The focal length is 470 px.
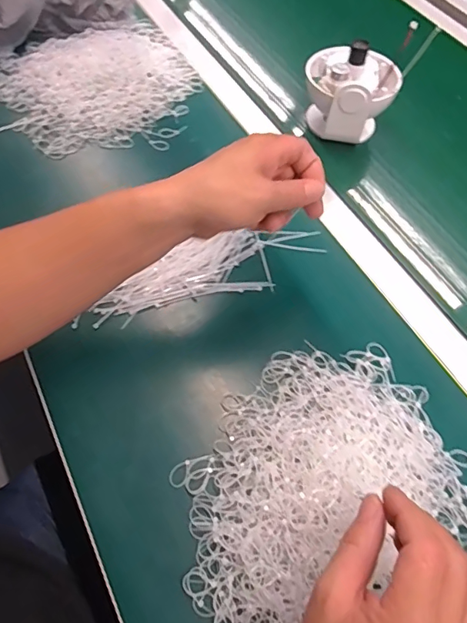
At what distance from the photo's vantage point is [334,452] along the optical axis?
379 mm

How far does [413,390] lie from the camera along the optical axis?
17.41 inches

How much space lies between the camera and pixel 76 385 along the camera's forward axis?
0.442 meters

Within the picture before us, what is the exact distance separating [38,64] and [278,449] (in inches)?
24.42

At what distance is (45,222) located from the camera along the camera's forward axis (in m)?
0.360

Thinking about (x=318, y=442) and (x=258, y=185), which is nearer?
(x=258, y=185)

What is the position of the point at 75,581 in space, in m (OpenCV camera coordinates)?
(-0.161, 0.273, 0.503)

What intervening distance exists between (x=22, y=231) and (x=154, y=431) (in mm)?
203

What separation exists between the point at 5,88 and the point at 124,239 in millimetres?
446

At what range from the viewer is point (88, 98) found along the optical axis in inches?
24.51

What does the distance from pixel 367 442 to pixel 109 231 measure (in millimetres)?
264

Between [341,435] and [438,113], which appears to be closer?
[341,435]

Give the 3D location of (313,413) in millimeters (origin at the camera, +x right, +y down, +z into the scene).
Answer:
(69, 86, 414)

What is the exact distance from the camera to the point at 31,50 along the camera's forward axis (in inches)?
26.76

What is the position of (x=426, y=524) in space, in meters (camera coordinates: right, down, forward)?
(0.107, 0.117, 0.270)

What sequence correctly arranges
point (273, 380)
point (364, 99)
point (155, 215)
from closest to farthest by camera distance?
point (155, 215) < point (273, 380) < point (364, 99)

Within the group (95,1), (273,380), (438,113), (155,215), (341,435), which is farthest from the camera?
(95,1)

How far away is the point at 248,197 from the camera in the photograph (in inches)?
13.63

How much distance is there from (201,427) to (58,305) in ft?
0.532

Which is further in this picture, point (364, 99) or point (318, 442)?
point (364, 99)

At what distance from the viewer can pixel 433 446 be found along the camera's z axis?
0.412 m

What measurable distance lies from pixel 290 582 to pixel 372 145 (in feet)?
1.689

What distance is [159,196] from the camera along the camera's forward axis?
0.338m
